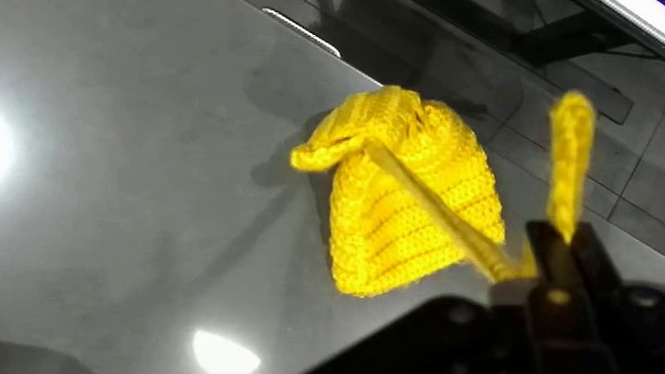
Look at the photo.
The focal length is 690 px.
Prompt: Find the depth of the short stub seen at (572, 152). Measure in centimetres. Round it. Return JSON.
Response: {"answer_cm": 15}

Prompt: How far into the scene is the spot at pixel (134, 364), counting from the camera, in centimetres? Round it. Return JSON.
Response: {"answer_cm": 65}

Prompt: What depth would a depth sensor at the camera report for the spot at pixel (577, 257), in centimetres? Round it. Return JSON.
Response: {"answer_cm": 14}

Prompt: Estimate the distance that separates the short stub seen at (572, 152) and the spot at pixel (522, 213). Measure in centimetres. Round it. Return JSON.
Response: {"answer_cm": 54}

